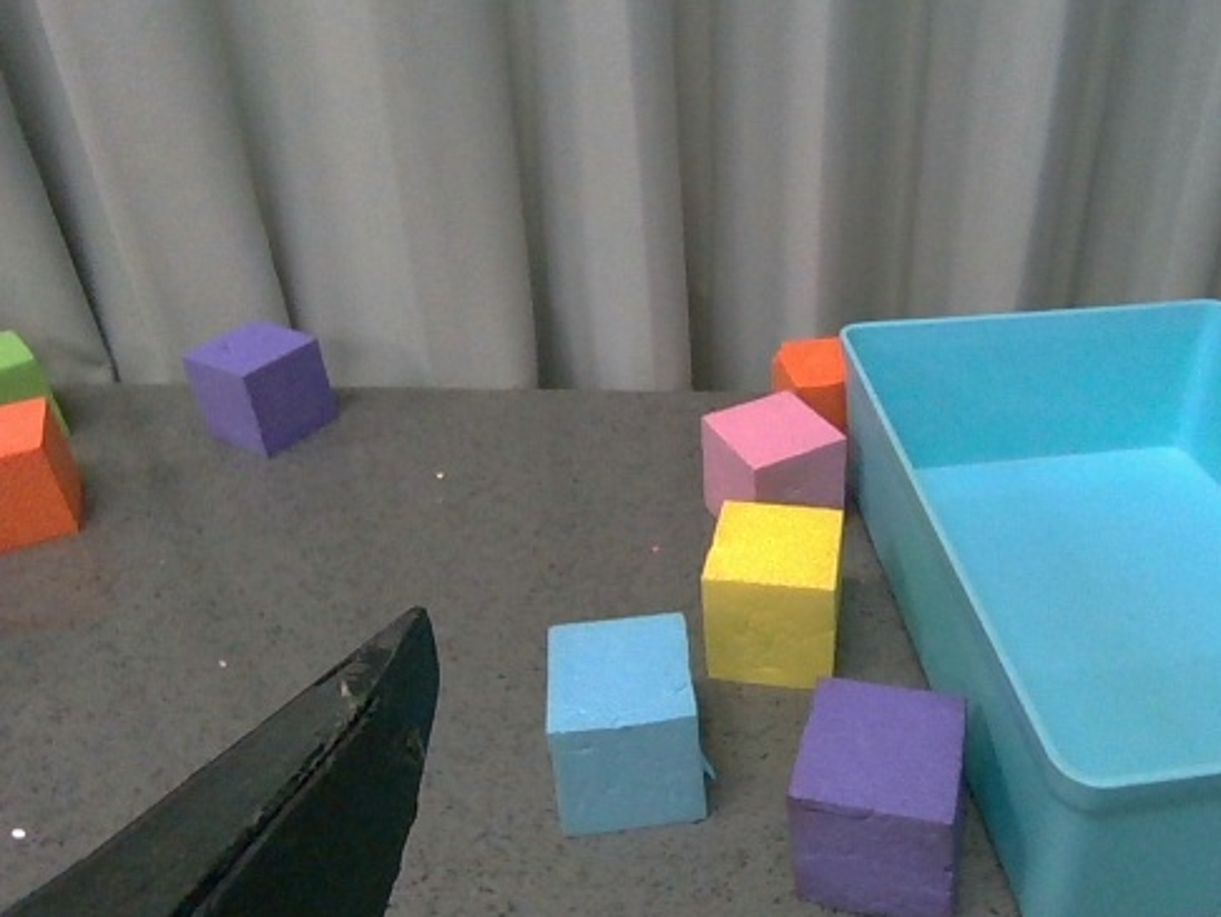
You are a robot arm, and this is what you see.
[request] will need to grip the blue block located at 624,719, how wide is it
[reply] Approximately 5.7 centimeters.
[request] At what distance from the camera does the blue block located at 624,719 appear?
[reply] Approximately 37.4 centimeters.
